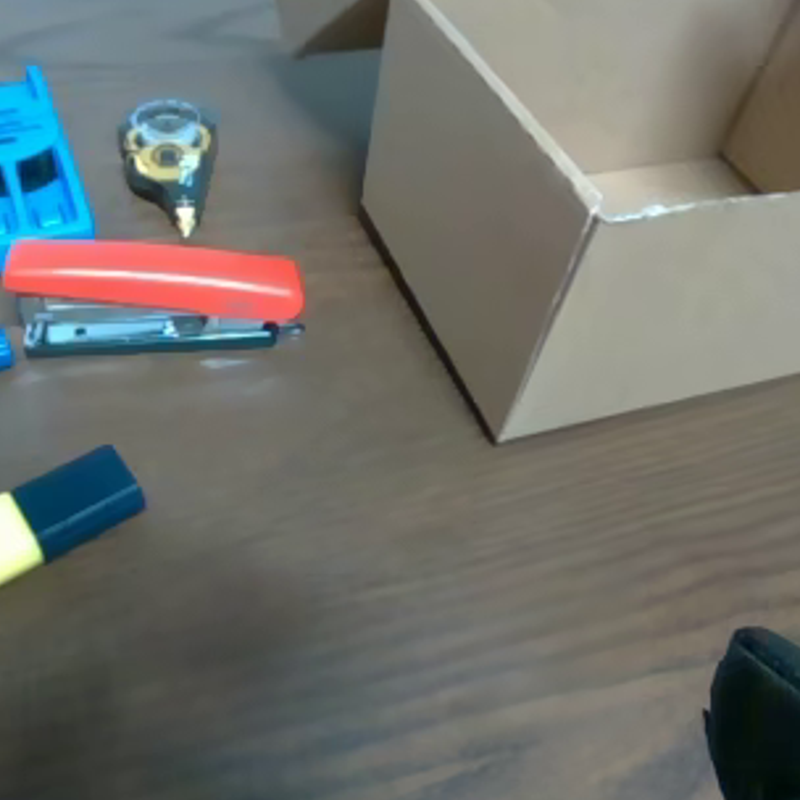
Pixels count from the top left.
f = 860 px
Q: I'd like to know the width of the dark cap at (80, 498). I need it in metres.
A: Around 0.022 metres
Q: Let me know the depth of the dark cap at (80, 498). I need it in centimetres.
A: Around 25.2 centimetres
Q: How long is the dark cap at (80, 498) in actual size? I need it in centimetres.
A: Around 3.2 centimetres
